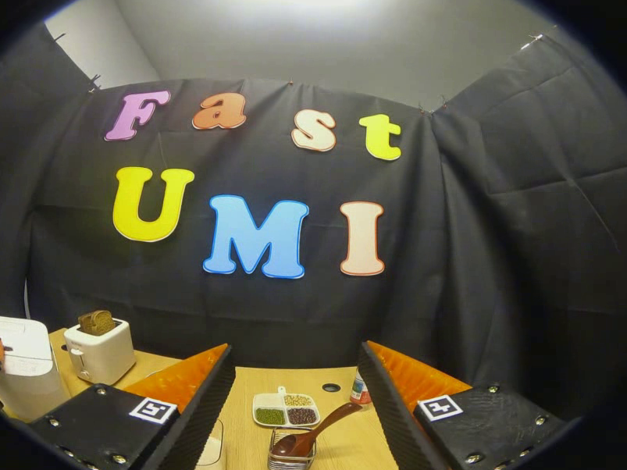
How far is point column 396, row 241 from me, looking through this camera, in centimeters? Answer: 95.1 cm.
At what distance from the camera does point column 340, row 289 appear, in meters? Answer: 0.864 m.
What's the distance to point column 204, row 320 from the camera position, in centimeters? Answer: 74.7 cm.
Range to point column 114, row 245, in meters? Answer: 0.697 m.
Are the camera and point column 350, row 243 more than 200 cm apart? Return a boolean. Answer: False
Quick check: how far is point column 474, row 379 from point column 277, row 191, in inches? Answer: 40.9 in.
